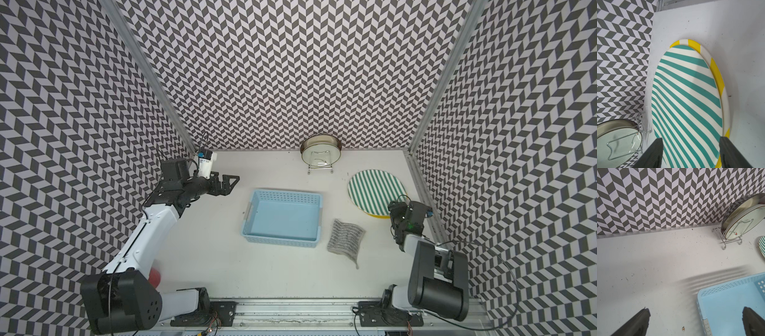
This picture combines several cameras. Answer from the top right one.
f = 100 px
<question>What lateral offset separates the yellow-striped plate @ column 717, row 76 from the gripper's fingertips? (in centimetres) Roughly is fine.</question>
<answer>4 centimetres to the right</answer>
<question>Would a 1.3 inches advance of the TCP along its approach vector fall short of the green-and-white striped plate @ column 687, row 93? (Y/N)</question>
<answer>Y</answer>
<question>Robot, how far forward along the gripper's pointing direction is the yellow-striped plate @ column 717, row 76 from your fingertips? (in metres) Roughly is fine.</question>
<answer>0.05 metres</answer>
